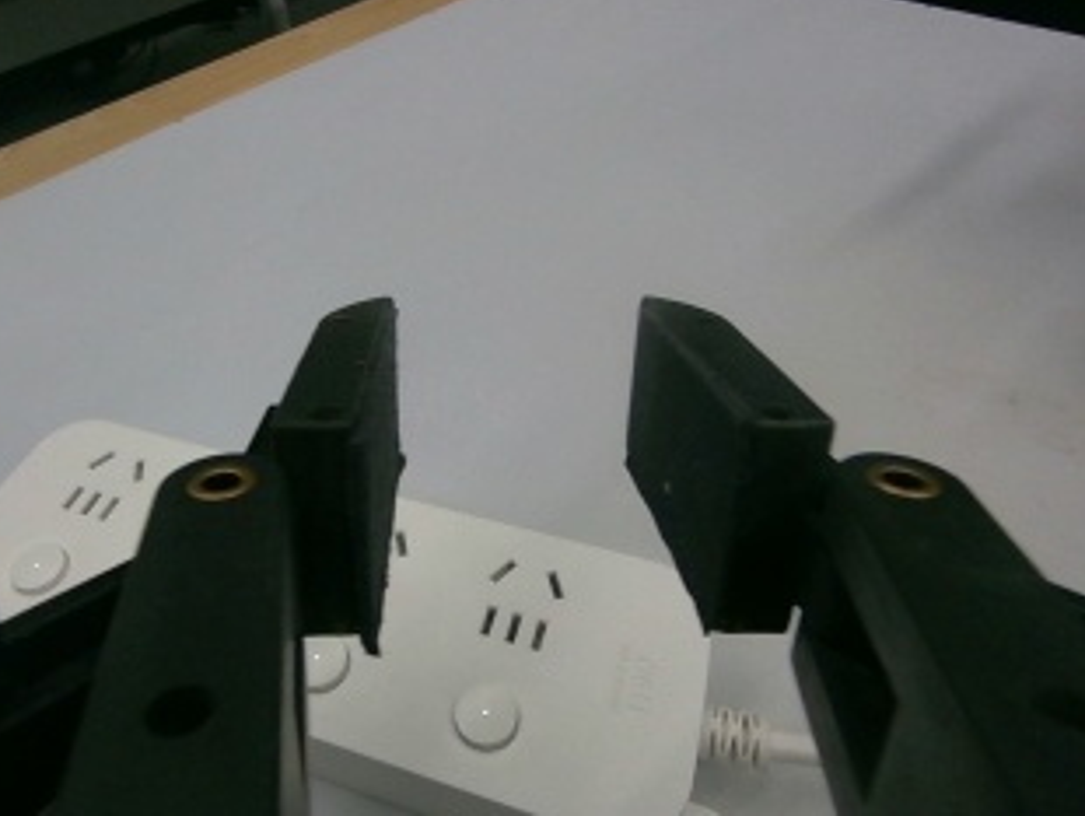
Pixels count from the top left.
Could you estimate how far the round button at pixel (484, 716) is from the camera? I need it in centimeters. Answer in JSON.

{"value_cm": 17.3}

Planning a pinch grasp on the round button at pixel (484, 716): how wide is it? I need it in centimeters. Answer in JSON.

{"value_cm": 1.4}

